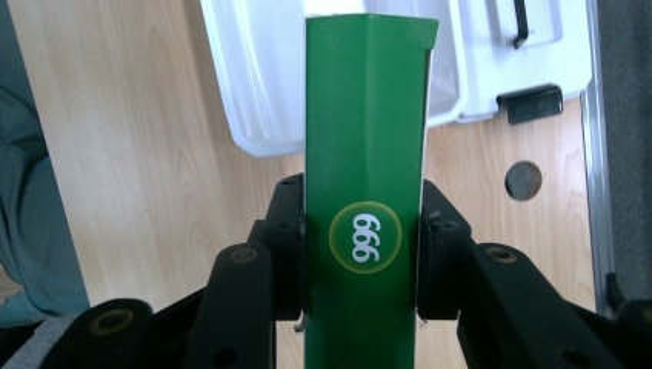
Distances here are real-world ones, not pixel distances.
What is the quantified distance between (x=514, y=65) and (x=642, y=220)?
1.059 meters

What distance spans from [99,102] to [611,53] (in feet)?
4.145

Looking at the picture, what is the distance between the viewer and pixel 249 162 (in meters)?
0.361

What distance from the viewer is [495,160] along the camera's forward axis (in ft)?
1.295

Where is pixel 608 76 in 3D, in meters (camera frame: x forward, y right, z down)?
(0.967, 0.824, -0.315)

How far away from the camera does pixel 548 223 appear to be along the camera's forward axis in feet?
1.351

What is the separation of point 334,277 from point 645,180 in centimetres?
134.5

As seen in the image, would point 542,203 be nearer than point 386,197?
No

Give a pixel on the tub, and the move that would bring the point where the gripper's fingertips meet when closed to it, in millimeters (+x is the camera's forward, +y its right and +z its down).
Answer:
(254,79), offset (237, -83, -117)

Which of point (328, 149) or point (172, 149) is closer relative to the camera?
point (328, 149)

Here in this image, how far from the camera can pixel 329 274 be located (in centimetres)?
8.3

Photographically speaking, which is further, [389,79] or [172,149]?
[172,149]

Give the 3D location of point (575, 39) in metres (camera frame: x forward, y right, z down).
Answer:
(0.356, 0.269, -0.156)

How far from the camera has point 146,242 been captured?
35.6cm

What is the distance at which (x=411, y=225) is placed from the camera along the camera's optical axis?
0.082 meters

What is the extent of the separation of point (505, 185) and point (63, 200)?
0.489m

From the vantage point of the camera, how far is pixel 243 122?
23.9 centimetres

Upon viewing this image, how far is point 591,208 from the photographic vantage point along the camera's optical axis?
0.414 meters
